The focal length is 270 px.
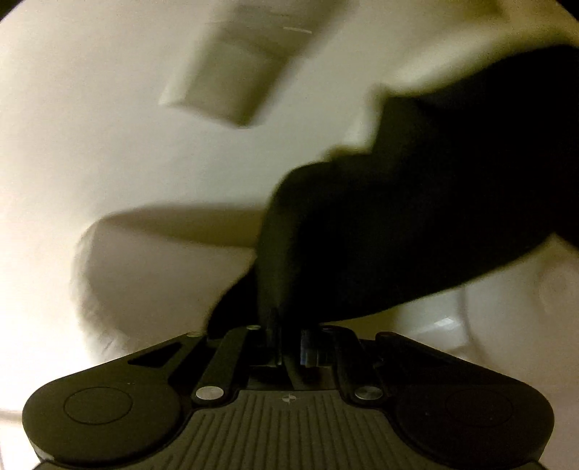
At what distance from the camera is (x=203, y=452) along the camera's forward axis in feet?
0.130

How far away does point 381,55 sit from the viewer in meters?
0.254

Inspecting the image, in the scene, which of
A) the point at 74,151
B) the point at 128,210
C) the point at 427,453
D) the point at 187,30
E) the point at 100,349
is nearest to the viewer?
the point at 427,453

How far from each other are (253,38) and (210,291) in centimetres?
31.6

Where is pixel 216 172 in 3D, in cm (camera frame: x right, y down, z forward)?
(-9.5, -10.4, 33.4)

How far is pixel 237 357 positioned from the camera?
7.3 centimetres

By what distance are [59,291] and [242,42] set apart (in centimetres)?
51.5

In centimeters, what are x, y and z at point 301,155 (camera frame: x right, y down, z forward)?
(1.6, -13.1, 35.5)

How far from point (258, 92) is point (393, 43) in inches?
7.15

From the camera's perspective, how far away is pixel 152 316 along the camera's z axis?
30.0cm

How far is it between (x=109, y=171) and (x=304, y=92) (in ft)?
0.837

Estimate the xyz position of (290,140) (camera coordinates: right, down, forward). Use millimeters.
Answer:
(1, -145, 331)

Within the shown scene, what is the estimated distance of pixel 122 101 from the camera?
0.698ft

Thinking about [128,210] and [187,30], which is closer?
[187,30]

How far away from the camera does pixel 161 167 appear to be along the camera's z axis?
297 millimetres

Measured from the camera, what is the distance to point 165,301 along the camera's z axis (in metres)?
0.318

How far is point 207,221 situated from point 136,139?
169 millimetres

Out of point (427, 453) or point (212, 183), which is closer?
point (427, 453)

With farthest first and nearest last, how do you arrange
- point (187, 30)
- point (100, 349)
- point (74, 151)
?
1. point (100, 349)
2. point (74, 151)
3. point (187, 30)

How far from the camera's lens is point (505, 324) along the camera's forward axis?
6.39 inches

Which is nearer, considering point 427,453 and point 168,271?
point 427,453

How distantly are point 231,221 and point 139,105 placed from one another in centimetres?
22.7

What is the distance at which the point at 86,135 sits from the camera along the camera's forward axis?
220mm
